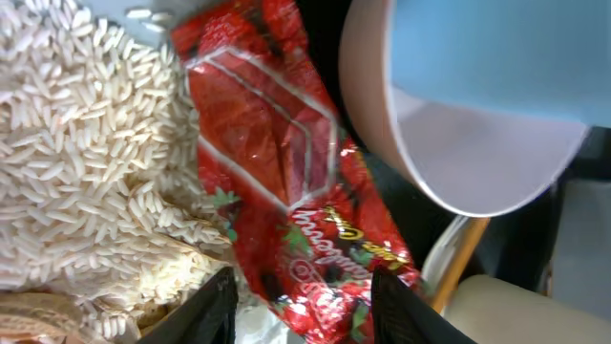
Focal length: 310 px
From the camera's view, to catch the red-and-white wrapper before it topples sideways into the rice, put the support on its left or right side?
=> left
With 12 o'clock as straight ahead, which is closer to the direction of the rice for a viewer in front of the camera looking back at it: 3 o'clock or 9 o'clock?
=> 3 o'clock
